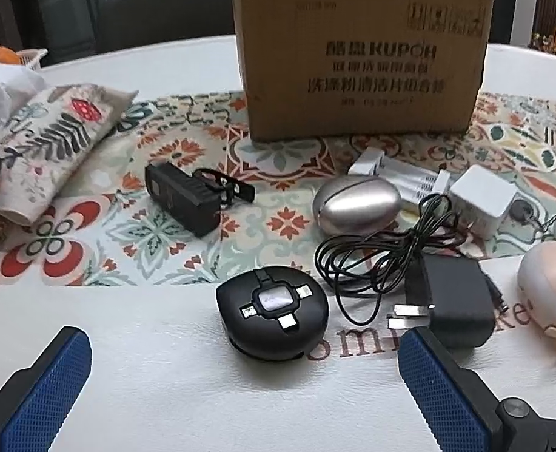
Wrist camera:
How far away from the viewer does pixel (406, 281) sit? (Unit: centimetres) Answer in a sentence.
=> Pixel (406, 281) sits 20.9cm from the camera.
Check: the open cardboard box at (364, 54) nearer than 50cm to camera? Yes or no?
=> Yes
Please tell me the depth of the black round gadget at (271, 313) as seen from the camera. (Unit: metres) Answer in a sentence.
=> Seen from the camera, the black round gadget at (271, 313) lies at a depth of 0.175m.
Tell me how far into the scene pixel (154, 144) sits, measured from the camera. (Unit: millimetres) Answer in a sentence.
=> Seen from the camera, pixel (154, 144) lies at a depth of 344mm.
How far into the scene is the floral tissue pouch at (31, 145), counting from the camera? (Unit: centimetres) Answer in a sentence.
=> The z-distance from the camera to the floral tissue pouch at (31, 145) is 25.4cm.
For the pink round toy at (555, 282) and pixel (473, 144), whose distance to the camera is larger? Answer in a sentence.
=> Seen from the camera, of the pink round toy at (555, 282) and pixel (473, 144) the further one is pixel (473, 144).
